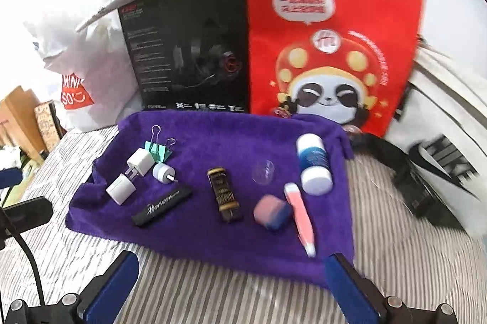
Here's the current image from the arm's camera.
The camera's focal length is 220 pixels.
### What does the pink lip balm at x=272, y=212 measure across? I need it in centimeters. Digits only.
3.7

### Tell me the distance from the camera to the black headset box. I need it in centimeters. Digits only.
26.0

